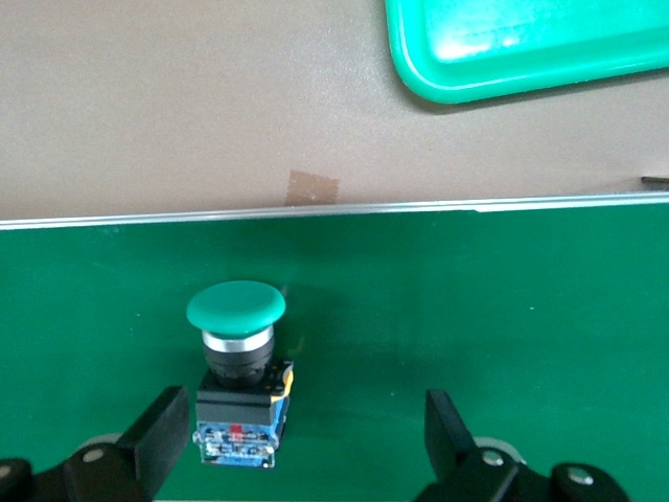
[request] Say how the jaws should travel, in their own frame, to arrive at the green button.
[A] 0.030 m to the right, 0.037 m down, 0.005 m forward
[B] 0.030 m to the left, 0.037 m down, 0.005 m forward
[C] 0.030 m to the left, 0.037 m up, 0.005 m forward
[D] 0.030 m to the right, 0.037 m up, 0.005 m forward
[reply] C
[request] Should the hand be moved left or right to match up with the green tray at (461, 51)?
[A] right
[B] left
[reply] A
[request] How far forward, along the gripper's axis, is the green tray at (461, 51) from the tips of the jaws?
[A] 0.067 m
[B] 0.039 m
[C] 0.022 m
[D] 0.013 m
[reply] A
